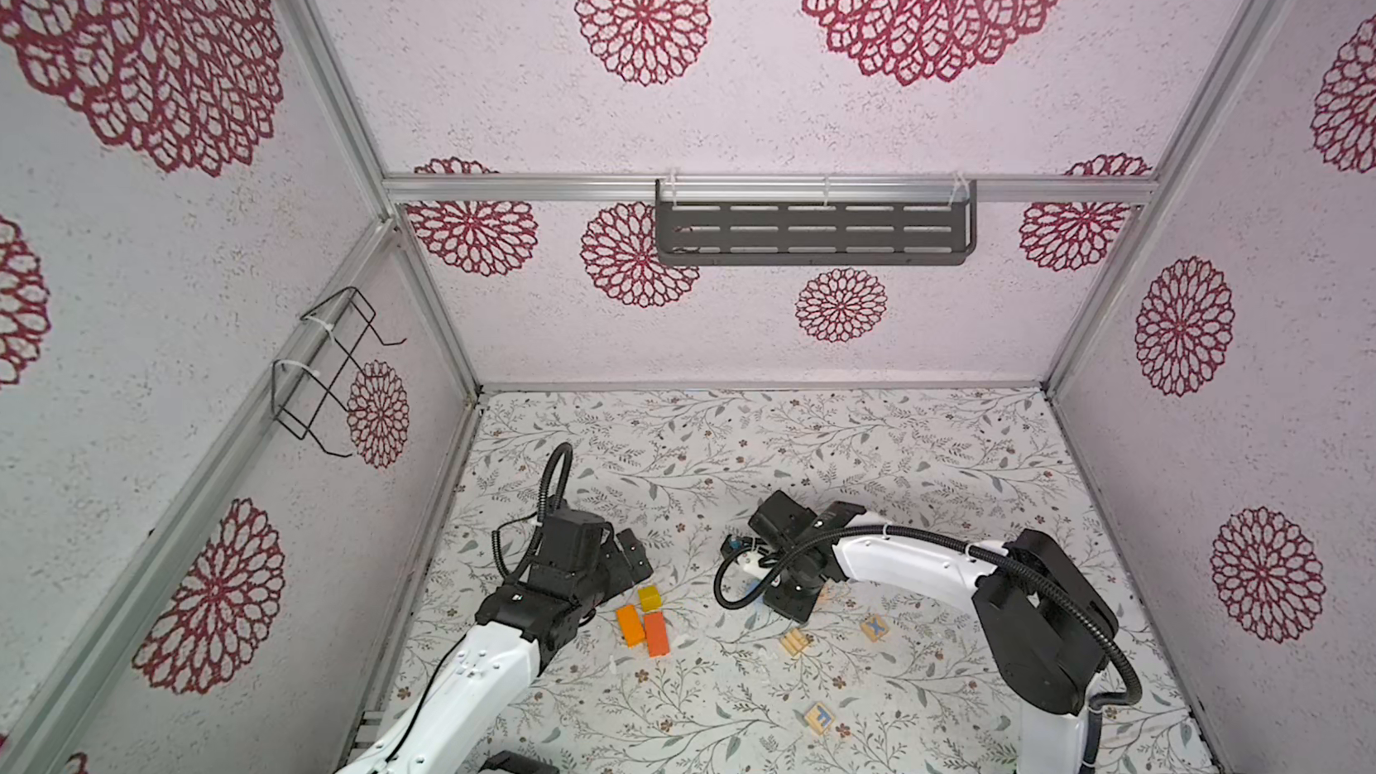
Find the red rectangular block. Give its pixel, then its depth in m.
(654, 623), 0.921 m
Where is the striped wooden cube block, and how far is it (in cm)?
(792, 641), 89.3 cm
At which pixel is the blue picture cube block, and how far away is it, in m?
(819, 717), 0.824 m
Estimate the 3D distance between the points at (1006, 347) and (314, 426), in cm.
116.7
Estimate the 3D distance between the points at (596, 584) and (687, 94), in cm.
67.3
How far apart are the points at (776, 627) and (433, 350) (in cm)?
81.3
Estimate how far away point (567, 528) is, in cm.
63.7
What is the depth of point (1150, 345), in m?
1.01
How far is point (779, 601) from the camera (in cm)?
82.2
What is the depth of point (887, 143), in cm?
91.8
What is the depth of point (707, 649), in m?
0.90
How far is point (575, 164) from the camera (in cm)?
93.5
